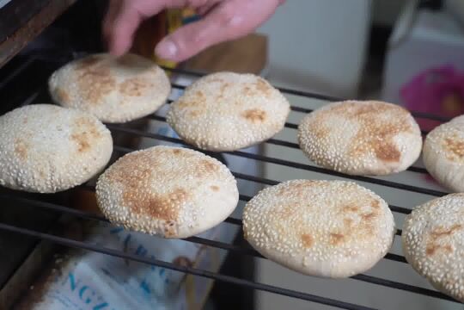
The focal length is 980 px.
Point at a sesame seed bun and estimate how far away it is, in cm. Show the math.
Position in the image: (320, 226)
Edge pixels: (242, 220), (393, 233)
Apparent size = sqrt((393 - 242)^2 + (233 - 220)^2) = 152 px
Physical size ≈ 9.8 cm
Depth = focal length * physical size / apparent size = 980 * 9.8 / 152 = 63.2 cm
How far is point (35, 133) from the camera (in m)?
0.682
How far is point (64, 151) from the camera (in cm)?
67.9
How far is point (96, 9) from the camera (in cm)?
76.3
